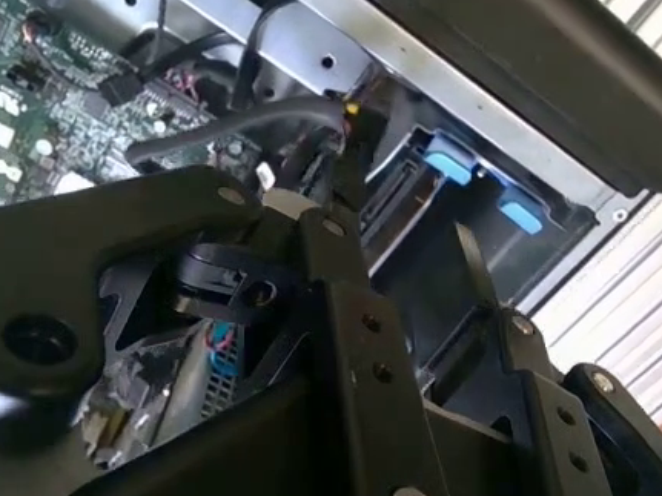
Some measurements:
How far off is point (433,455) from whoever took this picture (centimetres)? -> It's about 7.2 centimetres away.
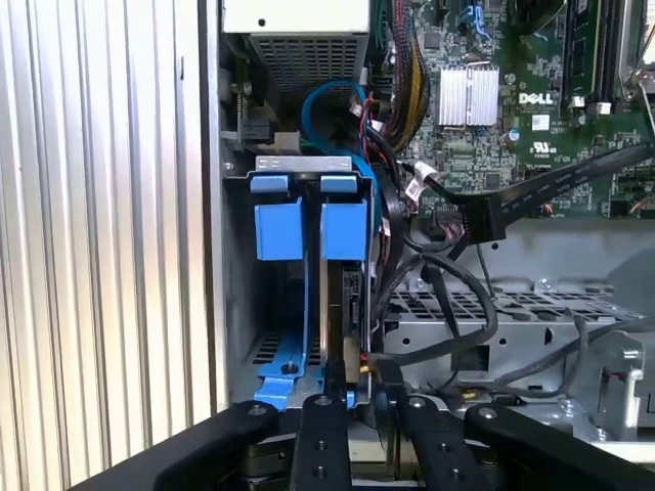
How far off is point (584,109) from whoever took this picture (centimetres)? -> It's about 29.7 centimetres away.
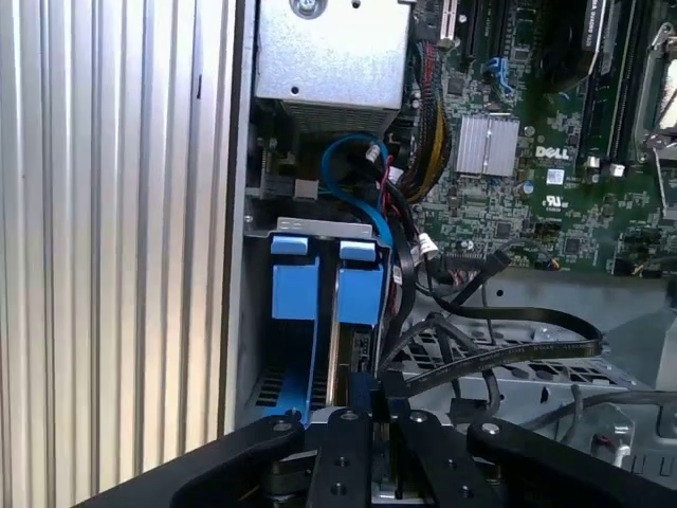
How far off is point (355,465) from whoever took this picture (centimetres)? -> It's about 8.8 centimetres away.
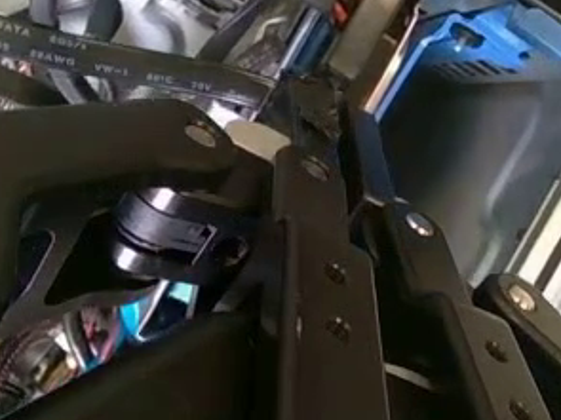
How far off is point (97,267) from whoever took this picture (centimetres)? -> It's about 10.6 centimetres away.
